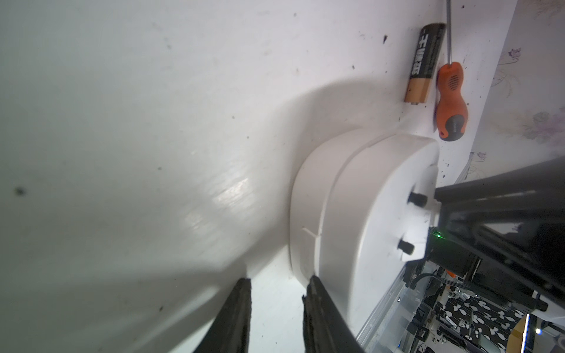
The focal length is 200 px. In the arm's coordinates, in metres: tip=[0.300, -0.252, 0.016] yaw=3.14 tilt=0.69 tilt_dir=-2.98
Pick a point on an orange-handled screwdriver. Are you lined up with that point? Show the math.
Orange-handled screwdriver: at (450, 100)
Where the gripper would land if it went straight down: (266, 271)
Gap right in the picture ≈ 0.218 m
Gap up in the picture ≈ 0.074 m
Picture right, in the arm's axes = (cos(yaw), sin(yaw)) = (cos(3.14), sin(3.14)) = (-1.000, 0.002)
Picture up, in the arm's axes = (-sin(yaw), cos(yaw)) = (-0.002, -1.000)
Move = gap right × picture right + gap up × picture up = 0.218 × (-1.000, 0.002) + 0.074 × (-0.002, -1.000) = (-0.218, -0.074) m
New position = tip + move = (0.300, -0.252) + (-0.218, -0.074) = (0.082, -0.326) m
Distance to move = √((-0.218)² + (-0.074)²) = 0.230 m
Lined up (within 0.02 m)? 0.230 ≥ 0.02, so no
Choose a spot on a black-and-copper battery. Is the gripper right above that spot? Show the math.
Black-and-copper battery: at (427, 60)
Where the gripper would land if it went straight down: (266, 271)
Gap right in the picture ≈ 0.135 m
Gap up in the picture ≈ 0.101 m
Picture right, in the arm's axes = (cos(yaw), sin(yaw)) = (cos(3.14), sin(3.14)) = (-1.000, 0.002)
Picture up, in the arm's axes = (-sin(yaw), cos(yaw)) = (-0.002, -1.000)
Move = gap right × picture right + gap up × picture up = 0.135 × (-1.000, 0.002) + 0.101 × (-0.002, -1.000) = (-0.135, -0.101) m
New position = tip + move = (0.300, -0.252) + (-0.135, -0.101) = (0.165, -0.353) m
Distance to move = √((-0.135)² + (-0.101)²) = 0.169 m
Lined up (within 0.02 m)? 0.169 ≥ 0.02, so no
